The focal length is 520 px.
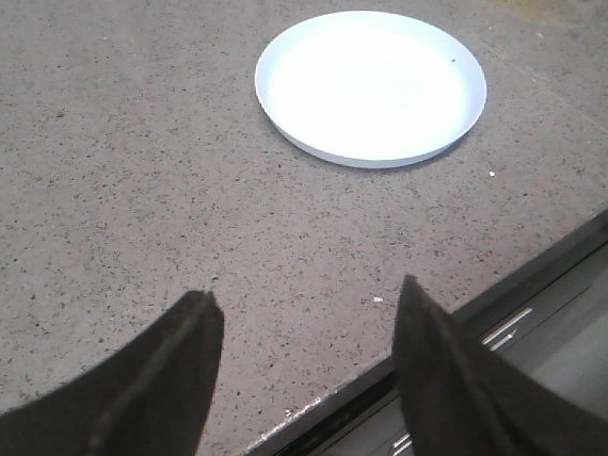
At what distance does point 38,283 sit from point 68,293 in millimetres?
21

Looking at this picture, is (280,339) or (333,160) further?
(333,160)

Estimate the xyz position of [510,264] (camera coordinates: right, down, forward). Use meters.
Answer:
(0.133, 0.024, 0.338)

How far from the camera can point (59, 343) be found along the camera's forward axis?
30.7 cm

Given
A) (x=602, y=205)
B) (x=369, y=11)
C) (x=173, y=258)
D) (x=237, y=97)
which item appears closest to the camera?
(x=173, y=258)

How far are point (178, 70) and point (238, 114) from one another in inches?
3.12

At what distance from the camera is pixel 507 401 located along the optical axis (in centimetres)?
7.7

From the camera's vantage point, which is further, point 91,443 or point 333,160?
point 333,160

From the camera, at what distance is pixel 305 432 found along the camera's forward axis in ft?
0.984

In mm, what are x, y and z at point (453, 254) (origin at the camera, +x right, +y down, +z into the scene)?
(98, 17, 342)

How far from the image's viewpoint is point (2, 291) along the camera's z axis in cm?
32.7

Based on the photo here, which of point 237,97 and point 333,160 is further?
point 237,97

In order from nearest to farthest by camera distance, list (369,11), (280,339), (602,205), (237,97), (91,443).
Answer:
(91,443) → (280,339) → (602,205) → (237,97) → (369,11)

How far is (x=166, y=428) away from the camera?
3.54 inches

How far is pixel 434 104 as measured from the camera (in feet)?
1.382

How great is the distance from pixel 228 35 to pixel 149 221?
219mm

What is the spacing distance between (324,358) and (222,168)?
0.531ft

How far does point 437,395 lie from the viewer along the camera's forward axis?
0.096m

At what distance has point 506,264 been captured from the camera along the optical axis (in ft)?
1.108

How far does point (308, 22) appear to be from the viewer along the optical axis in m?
0.461

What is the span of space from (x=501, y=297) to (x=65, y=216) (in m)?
0.304

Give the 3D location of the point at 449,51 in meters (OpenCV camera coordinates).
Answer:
(0.125, -0.152, 0.446)

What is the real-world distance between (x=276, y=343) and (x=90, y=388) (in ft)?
0.767
